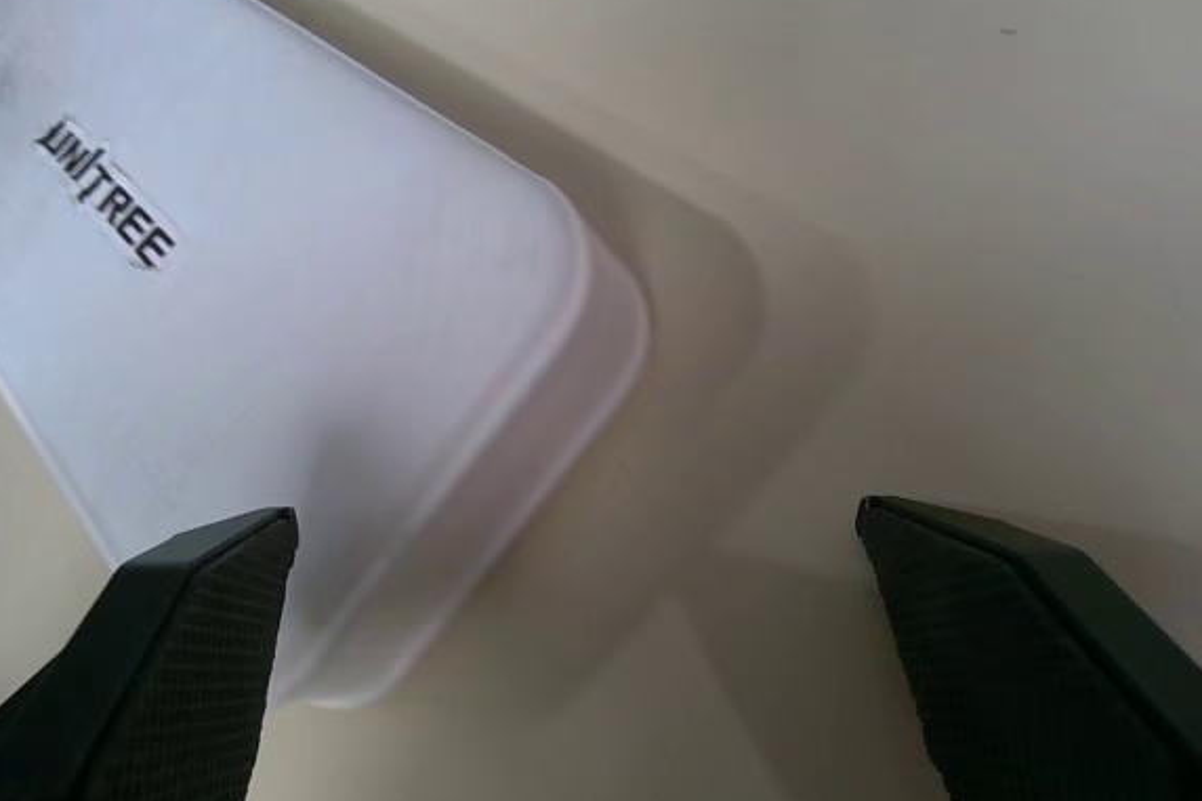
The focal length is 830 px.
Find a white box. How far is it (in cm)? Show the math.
Pixel: (242, 278)
Edge pixels: (65, 486), (385, 82)
Size in pixels = √((385 - 65)² + (486 - 82)²) = 515 px
Actual size ≈ 8.1 cm
Depth = focal length · actual size / size in pixels = 830 · 8.1 / 515 = 13.1 cm
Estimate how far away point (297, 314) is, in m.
0.12
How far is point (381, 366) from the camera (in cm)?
10.7
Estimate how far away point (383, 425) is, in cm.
10.5
